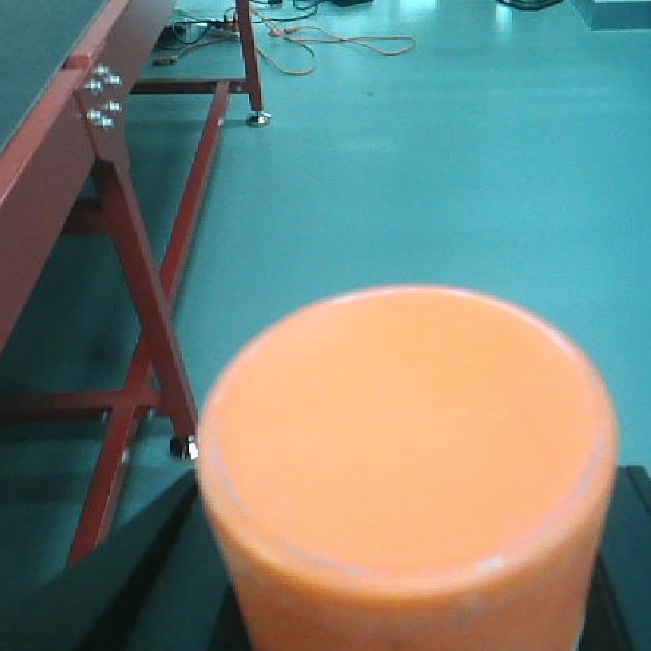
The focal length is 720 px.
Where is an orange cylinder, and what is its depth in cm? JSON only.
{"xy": [408, 427], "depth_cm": 9.2}
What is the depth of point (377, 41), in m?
2.850
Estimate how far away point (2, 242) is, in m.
0.643
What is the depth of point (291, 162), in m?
2.195
